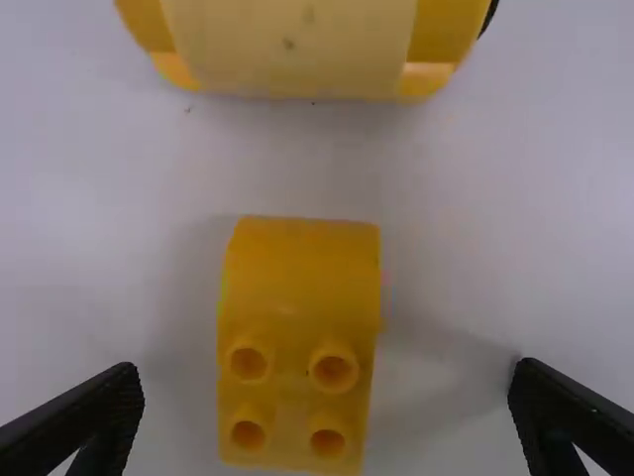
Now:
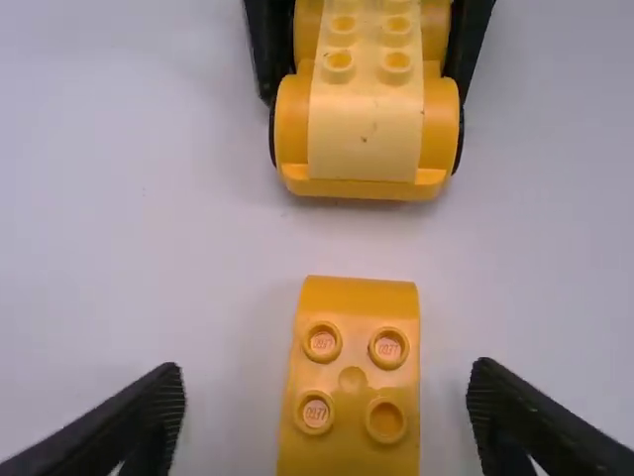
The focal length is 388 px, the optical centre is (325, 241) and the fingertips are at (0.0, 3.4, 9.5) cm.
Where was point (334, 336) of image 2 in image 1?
[263, 353]
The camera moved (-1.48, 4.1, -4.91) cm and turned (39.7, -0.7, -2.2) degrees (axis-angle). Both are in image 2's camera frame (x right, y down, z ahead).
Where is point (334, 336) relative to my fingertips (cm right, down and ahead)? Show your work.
Match in image 1: (263, 353)
Lens distortion: small
With the camera's turn undone = (263, 353) rotated by (-39.7, 0.7, 2.2) degrees = (211, 805)
Disparity in y = 805 - 336 = 469 px
Pixels from centre = 805 - 241 = 564 px
Depth = (focal length * move down - pixels from centre * move ahead) / disparity = (388 * 4.1 - 564 * (-4.91)) / 469 = (1590.8 - (-2769.24)) / 469 = 4360.04 / 469 = 9.3 cm
Right of the camera = (x - centre x) * depth / focal length = (334 - 325) * 9.3 / 388 = 0.2 cm
Down from the camera = (y - centre y) * depth / focal length = (336 - 241) * 9.3 / 388 = 2.3 cm
Offset = (right, down, depth) - fingertips = (0.2, 2.3, 9.3) - (0.0, 3.4, 9.5) = (0.2, -1.1, -0.2) cm
Between the fingers? maybe
